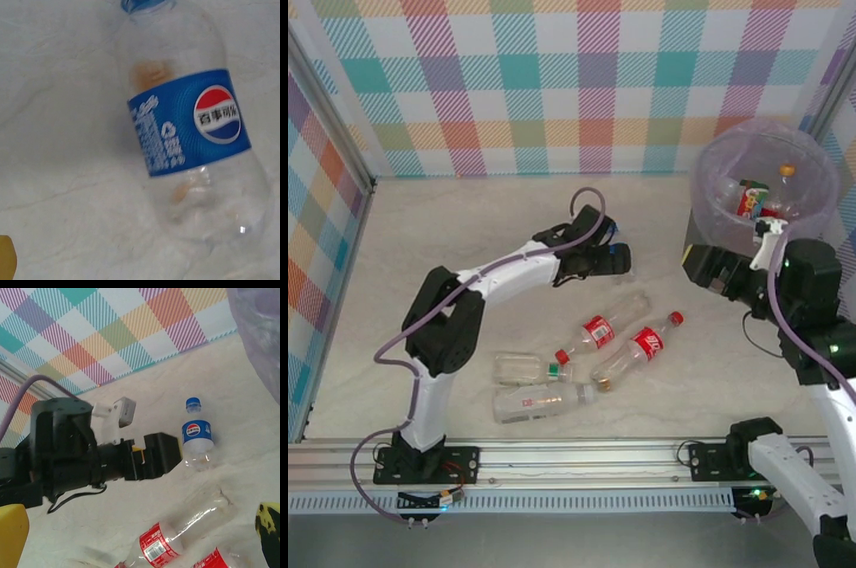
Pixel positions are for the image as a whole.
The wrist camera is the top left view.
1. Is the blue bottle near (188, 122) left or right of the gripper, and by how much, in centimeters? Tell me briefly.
Approximately 1.6cm right.
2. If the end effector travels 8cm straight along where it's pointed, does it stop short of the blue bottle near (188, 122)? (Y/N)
N
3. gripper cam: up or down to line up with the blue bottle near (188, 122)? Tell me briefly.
It's up.
